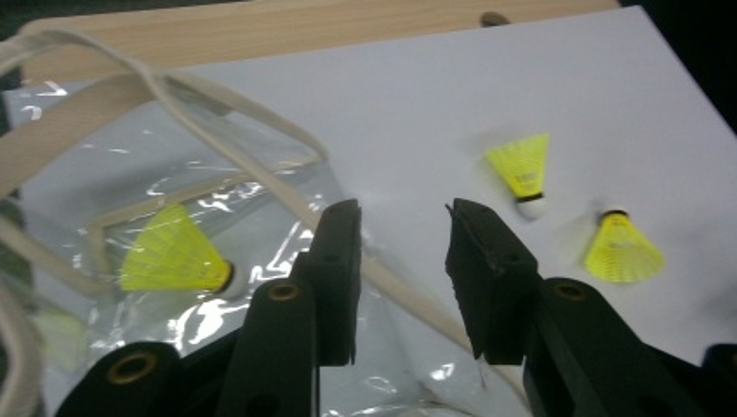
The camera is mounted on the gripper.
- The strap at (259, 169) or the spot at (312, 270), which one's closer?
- the spot at (312, 270)
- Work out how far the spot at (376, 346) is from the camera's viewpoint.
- 317 mm
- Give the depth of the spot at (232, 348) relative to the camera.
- 67 mm
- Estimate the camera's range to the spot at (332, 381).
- 302 mm
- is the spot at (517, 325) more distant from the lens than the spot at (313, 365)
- yep
